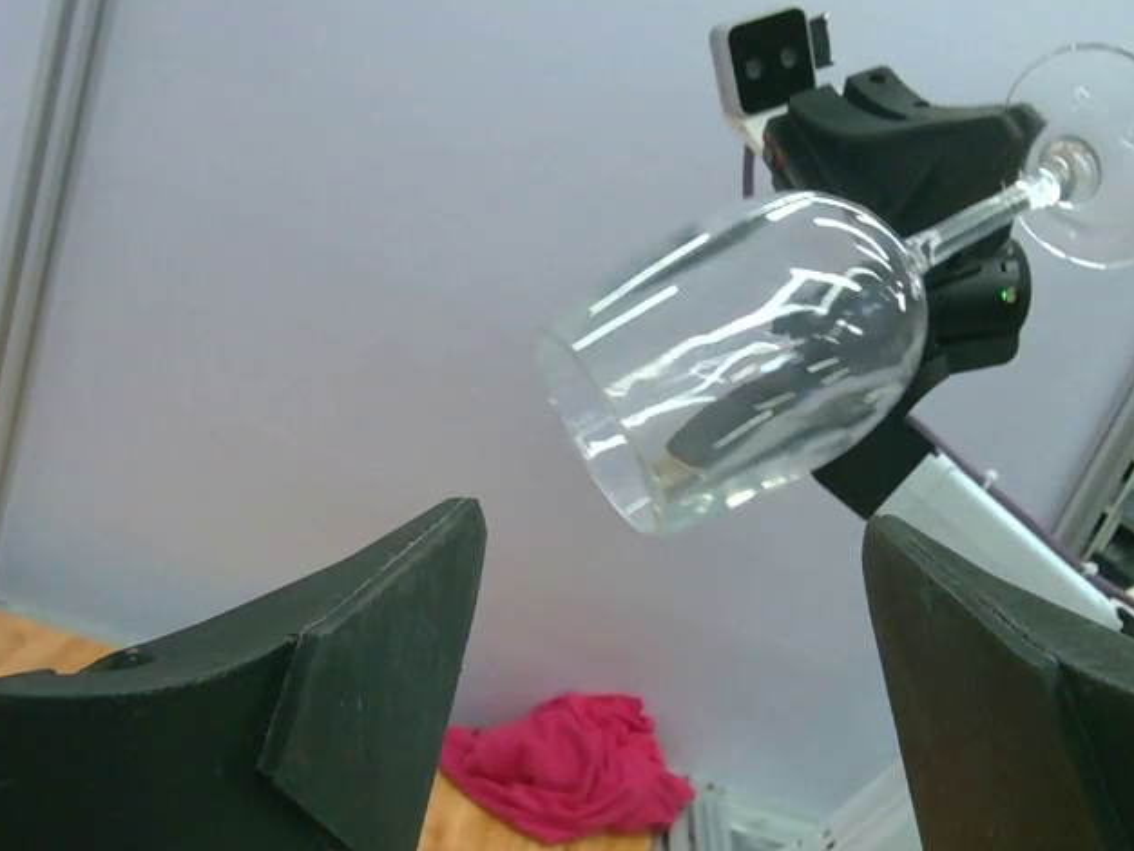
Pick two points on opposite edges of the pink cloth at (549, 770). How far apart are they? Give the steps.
Actual size ≈ 21.2 cm
Opposite edges: (454, 782), (662, 756)
Size in pixels = √((662 − 454)² + (782 − 756)²) = 210 px
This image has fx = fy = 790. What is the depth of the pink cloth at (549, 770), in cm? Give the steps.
Depth = focal length × actual size / size in pixels = 790 × 21.2 / 210 = 79.8 cm
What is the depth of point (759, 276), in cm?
17.8
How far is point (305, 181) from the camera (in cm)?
69.9
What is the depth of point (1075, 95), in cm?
25.1
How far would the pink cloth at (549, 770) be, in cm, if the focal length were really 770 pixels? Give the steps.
Depth = focal length × actual size / size in pixels = 770 × 21.2 / 210 = 77.7 cm
